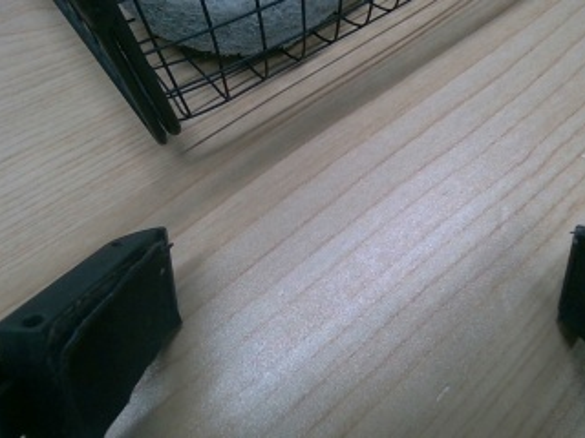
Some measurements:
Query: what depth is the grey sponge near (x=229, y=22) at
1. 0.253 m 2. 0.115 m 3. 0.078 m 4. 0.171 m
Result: 2
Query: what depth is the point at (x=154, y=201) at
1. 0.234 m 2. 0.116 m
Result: 2
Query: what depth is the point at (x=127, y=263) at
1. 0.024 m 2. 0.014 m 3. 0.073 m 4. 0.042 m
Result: 3
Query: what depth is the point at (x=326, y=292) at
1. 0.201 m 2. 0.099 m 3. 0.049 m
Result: 2
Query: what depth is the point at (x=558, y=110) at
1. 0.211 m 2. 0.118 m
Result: 2
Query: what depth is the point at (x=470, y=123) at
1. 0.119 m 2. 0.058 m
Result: 1
